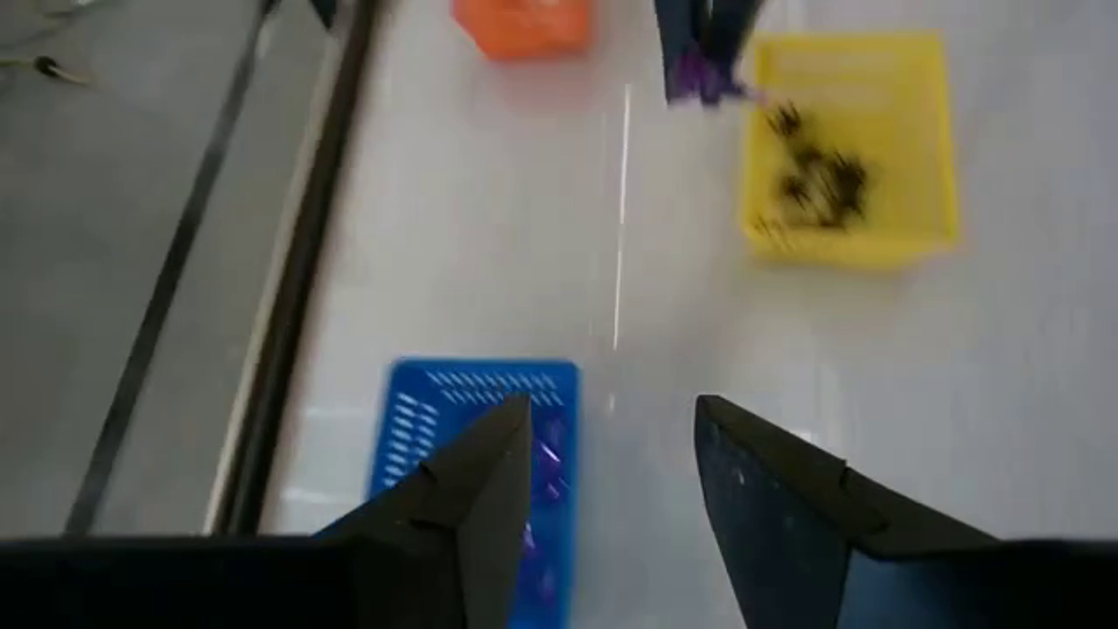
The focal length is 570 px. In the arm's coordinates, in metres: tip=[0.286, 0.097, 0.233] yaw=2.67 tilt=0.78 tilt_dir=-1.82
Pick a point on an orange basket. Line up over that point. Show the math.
Orange basket: pixel (517, 28)
Where the gripper would land: (673, 515)
Error right in the picture ≈ -0.090 m
Error up in the picture ≈ 0.363 m
Picture right, in the arm's axes = (cos(yaw), sin(yaw)) = (cos(2.67), sin(2.67)) = (-0.891, 0.454)
Picture up, in the arm's axes = (-sin(yaw), cos(yaw)) = (-0.454, -0.891)
Move = error right × picture right + error up × picture up = -0.090 × (-0.891, 0.454) + 0.363 × (-0.454, -0.891) = (-0.085, -0.364) m
Goal = tip + move = (0.286, 0.097) + (-0.085, -0.364) = (0.201, -0.267) m
Length of the move = √((-0.085)² + (-0.364)²) = 0.374 m
Lined up to begin with (within 0.02 m)? 0.374 ≥ 0.02, so no
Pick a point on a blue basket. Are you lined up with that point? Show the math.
Blue basket: pixel (444, 392)
Where the gripper would land: (673, 515)
Error right in the picture ≈ -0.135 m
Error up in the picture ≈ 0.075 m
Picture right, in the arm's axes = (cos(yaw), sin(yaw)) = (cos(2.67), sin(2.67)) = (-0.891, 0.454)
Picture up, in the arm's axes = (-sin(yaw), cos(yaw)) = (-0.454, -0.891)
Move = error right × picture right + error up × picture up = -0.135 × (-0.891, 0.454) + 0.075 × (-0.454, -0.891) = (0.086, -0.128) m
Goal = tip + move = (0.286, 0.097) + (0.086, -0.128) = (0.372, -0.031) m
Length of the move = √(0.086² + (-0.128)²) = 0.154 m
Lined up (within 0.02 m)? 0.154 ≥ 0.02, so no
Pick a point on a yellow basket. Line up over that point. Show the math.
Yellow basket: pixel (863, 81)
Where the gripper would land: (673, 515)
Error right in the picture ≈ 0.150 m
Error up in the picture ≈ 0.271 m
Picture right, in the arm's axes = (cos(yaw), sin(yaw)) = (cos(2.67), sin(2.67)) = (-0.891, 0.454)
Picture up, in the arm's axes = (-sin(yaw), cos(yaw)) = (-0.454, -0.891)
Move = error right × picture right + error up × picture up = 0.150 × (-0.891, 0.454) + 0.271 × (-0.454, -0.891) = (-0.257, -0.173) m
Goal = tip + move = (0.286, 0.097) + (-0.257, -0.173) = (0.029, -0.076) m
Length of the move = √((-0.257)² + (-0.173)²) = 0.310 m
Lined up to begin with (within 0.02 m)? 0.310 ≥ 0.02, so no
